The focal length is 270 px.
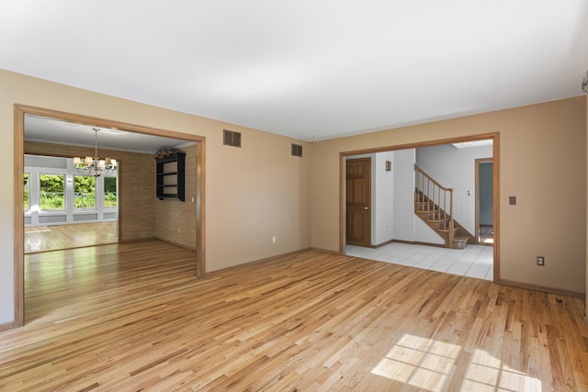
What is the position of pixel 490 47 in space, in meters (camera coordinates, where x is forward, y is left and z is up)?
(2.27, -1.65, 1.25)

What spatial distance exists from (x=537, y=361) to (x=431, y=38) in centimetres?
266

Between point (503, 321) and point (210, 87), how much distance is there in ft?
13.3

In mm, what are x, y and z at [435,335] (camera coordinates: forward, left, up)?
(2504, -1319, -1298)

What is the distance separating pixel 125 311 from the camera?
9.88 feet

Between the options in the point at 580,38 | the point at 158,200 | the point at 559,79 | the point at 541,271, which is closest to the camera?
the point at 580,38

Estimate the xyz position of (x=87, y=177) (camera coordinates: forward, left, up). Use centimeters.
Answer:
(1076, 824, 73)

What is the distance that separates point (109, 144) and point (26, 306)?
4598mm

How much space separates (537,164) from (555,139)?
14.5 inches

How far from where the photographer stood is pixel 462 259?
5.43 meters

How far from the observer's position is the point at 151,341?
2.41 metres

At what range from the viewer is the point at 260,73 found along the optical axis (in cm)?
278

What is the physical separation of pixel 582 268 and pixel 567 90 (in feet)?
7.22

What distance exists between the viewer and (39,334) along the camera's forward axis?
2.55m

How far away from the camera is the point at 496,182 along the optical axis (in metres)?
3.96

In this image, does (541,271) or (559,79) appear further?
(541,271)

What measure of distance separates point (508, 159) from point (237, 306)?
4212 mm

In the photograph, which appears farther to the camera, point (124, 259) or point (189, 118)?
point (124, 259)

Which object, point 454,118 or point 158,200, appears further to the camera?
point 158,200

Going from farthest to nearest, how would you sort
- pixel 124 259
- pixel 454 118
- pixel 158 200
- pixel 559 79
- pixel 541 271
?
pixel 158 200
pixel 124 259
pixel 454 118
pixel 541 271
pixel 559 79

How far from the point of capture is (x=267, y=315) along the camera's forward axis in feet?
9.57

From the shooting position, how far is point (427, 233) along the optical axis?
6.86 metres

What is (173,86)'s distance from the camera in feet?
10.3
